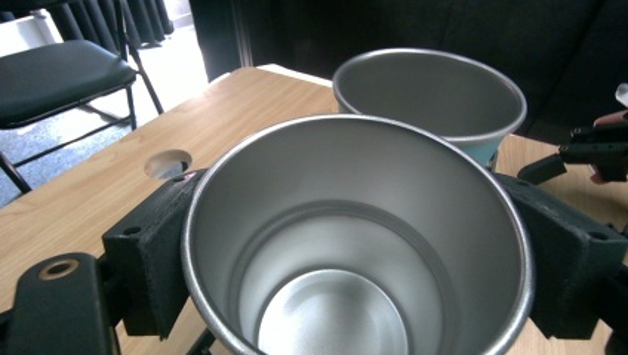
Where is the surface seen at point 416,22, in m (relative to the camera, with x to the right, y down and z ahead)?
(0.346, -0.523, 1.078)

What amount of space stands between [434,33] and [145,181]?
105.3 centimetres

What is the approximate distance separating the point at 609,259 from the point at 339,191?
0.068 m

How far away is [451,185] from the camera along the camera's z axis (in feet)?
0.289

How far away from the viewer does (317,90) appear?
1.555 ft

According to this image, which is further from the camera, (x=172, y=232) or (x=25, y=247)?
(x=25, y=247)

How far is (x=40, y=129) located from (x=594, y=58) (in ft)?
6.806

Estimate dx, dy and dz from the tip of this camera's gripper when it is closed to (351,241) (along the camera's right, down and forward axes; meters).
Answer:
(0.004, 0.016, 0.005)

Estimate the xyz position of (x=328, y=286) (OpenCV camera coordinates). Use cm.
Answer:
(0.5, 4.1, 12.3)

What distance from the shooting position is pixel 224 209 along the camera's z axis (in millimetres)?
84

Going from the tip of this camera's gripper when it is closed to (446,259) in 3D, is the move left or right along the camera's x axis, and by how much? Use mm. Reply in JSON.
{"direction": "right", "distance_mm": 29}

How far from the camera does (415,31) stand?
3.598 ft

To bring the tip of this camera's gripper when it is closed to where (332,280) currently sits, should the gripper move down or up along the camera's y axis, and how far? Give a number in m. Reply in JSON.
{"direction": "down", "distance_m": 0.032}

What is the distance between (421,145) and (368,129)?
0.051 feet

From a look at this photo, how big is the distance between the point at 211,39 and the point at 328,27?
1.514 ft

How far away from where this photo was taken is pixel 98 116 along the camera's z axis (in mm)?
1515

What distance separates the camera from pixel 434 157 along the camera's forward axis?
0.089 m

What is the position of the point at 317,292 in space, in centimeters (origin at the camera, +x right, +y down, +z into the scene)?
(0.1, 4.3, 12.1)

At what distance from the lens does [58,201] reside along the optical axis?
0.307m

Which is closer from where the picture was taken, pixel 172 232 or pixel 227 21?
pixel 172 232

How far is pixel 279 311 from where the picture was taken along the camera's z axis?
0.374ft

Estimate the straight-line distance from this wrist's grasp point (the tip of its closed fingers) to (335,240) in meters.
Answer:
0.017

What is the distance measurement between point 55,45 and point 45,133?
57.0 centimetres

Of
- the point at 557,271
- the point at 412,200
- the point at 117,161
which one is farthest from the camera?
the point at 117,161

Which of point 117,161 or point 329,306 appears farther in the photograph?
point 117,161

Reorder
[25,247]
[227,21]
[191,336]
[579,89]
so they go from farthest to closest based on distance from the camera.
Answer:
[227,21] > [579,89] > [25,247] > [191,336]

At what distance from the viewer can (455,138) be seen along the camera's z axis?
4.50 inches
